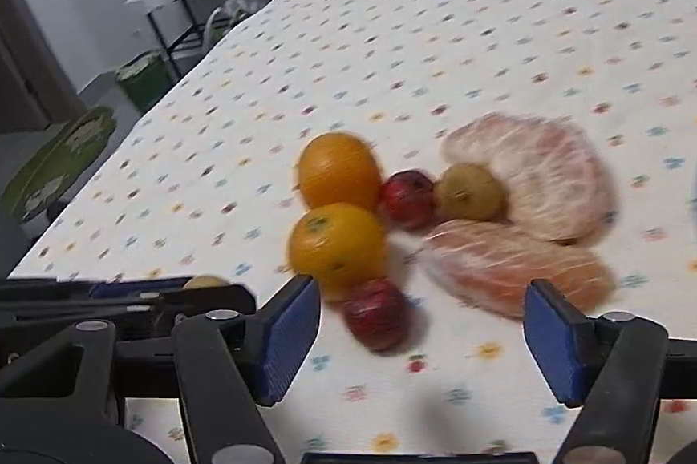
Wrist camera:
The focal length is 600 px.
(1) If you pan a magnifier downward starting at the photo's top edge, which of the small red fruit at pixel x=409, y=192 or the peeled pomelo segment at pixel x=484, y=265 does it pass over first?
Solution: the small red fruit
(2) If this photo were flipped upside down, would the peeled pomelo segment at pixel x=484, y=265 appear below the small red fruit at pixel x=409, y=192?
Solution: no
(3) Suppose the small orange fruit at pixel x=338, y=167 is pushed on its right side, camera view. Does it slide toward the peeled pomelo segment at pixel x=484, y=265?
Solution: no
(4) If a hook dragged the peeled pomelo segment at pixel x=484, y=265 horizontally until it lined up with the picture's centre, would it move left or right?
Solution: left
